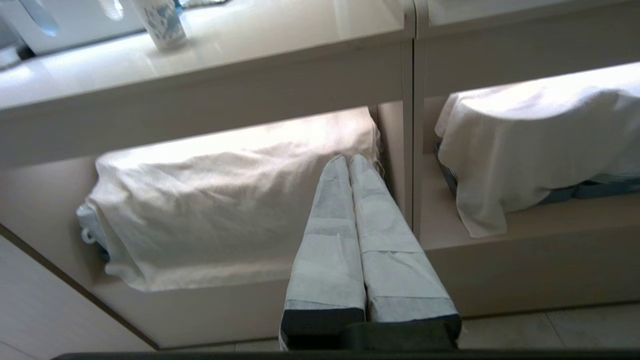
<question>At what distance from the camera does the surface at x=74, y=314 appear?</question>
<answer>That's 885 millimetres.</answer>
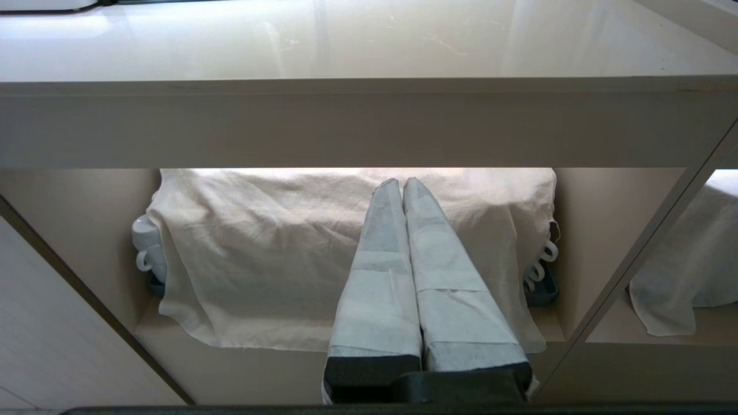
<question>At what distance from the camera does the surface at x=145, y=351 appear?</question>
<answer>That's 753 millimetres.</answer>
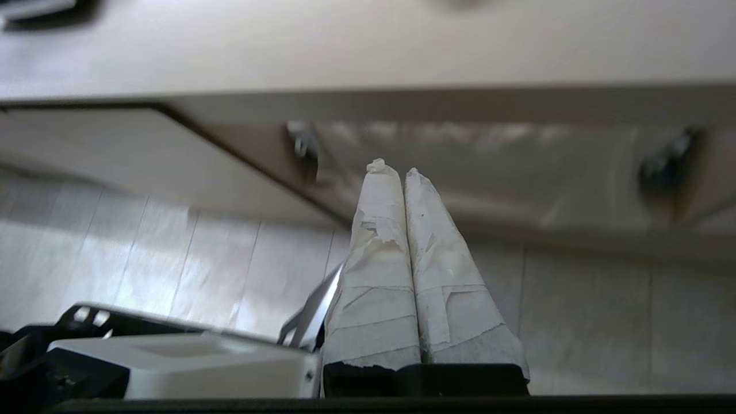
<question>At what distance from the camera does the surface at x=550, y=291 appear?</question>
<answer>That's 1118 millimetres.</answer>
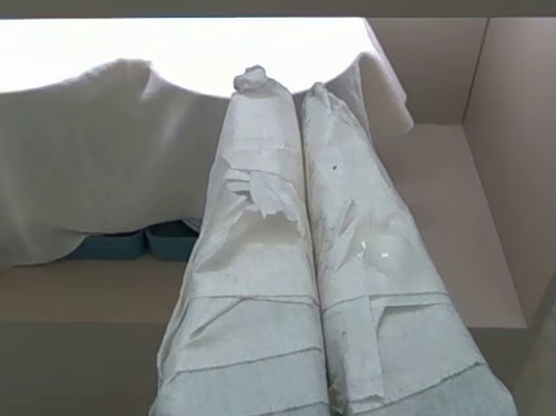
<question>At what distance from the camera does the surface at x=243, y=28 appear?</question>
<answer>That's 705 millimetres.</answer>
